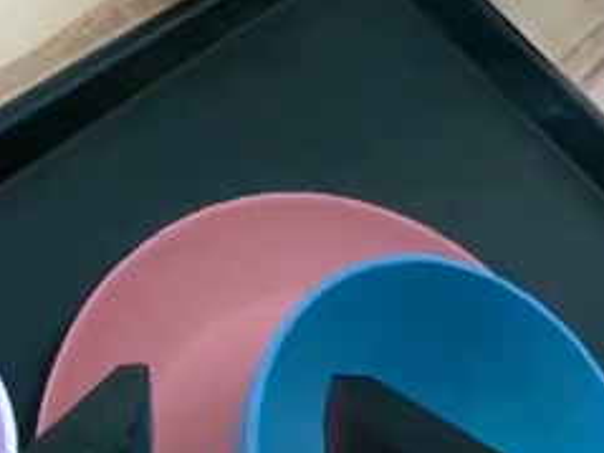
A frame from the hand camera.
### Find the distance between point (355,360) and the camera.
32 centimetres.

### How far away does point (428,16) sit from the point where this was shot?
48 centimetres.

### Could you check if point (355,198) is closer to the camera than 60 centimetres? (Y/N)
Y.

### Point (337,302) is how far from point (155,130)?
14 centimetres.

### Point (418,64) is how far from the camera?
46 centimetres.

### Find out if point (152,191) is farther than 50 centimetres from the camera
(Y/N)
N.

